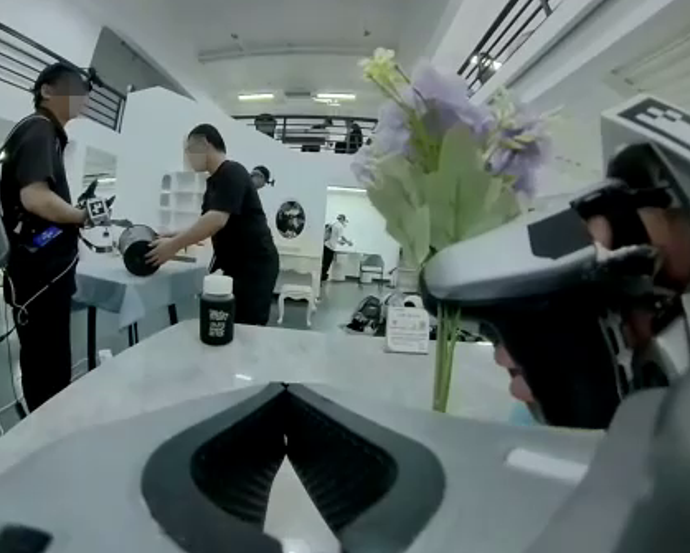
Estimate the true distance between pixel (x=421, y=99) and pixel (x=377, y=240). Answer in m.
It's about 5.892 m.
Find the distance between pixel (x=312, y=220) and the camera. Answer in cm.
365.1 cm from the camera.
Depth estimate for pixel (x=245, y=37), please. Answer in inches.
Around 161.5 in.
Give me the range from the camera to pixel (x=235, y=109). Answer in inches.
246.6 in, roughly.
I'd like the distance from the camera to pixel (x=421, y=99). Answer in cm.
13.3 cm.
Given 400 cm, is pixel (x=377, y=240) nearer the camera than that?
no
